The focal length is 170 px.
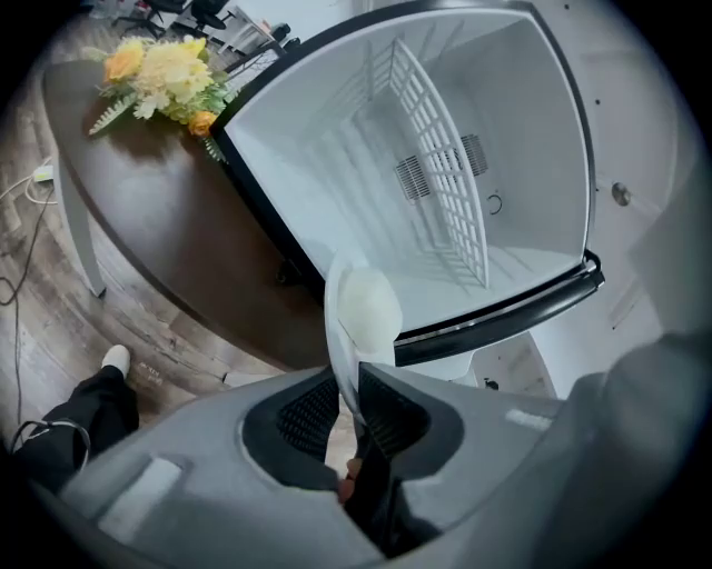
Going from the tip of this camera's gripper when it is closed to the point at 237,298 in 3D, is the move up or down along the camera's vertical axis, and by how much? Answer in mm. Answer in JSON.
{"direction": "up", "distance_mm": 37}

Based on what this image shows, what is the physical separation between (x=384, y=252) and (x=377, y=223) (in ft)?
0.252

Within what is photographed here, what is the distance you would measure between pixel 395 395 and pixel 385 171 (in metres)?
0.385

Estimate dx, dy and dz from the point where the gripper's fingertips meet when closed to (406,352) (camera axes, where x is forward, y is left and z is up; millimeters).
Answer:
(149, -78, -63)

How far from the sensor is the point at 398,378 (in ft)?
0.270

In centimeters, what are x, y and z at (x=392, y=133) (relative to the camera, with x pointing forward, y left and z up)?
(27.1, -7.7, 30.3)

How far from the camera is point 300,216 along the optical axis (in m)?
0.213

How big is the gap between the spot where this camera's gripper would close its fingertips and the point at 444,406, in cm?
6.3

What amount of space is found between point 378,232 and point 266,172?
280mm

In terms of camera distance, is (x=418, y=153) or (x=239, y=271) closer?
(x=239, y=271)

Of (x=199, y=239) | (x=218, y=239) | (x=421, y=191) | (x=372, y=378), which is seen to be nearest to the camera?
(x=372, y=378)

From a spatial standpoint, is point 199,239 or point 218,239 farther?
point 218,239

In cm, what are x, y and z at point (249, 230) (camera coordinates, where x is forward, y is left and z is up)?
(19.4, 13.6, 6.8)

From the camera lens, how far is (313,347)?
23.2 centimetres

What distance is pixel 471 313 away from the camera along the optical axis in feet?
0.770

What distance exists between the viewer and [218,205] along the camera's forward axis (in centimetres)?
15.8

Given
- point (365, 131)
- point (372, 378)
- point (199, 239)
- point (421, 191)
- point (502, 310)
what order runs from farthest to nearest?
point (421, 191) → point (365, 131) → point (502, 310) → point (199, 239) → point (372, 378)

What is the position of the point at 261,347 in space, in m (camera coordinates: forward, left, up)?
(0.162, 0.099, -0.070)

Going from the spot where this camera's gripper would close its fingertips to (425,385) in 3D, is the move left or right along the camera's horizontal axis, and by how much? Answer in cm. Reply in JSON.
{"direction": "right", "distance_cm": 2.8}

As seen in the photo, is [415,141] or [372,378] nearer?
[372,378]

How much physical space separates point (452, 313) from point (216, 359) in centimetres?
97.6

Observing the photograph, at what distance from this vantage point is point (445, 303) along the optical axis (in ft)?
0.855

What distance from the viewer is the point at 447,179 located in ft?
0.698

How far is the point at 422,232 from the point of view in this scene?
381mm

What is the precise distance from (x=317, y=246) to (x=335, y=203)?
16.9cm

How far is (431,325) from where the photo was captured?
0.841 feet

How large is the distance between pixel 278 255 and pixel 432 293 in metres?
0.267
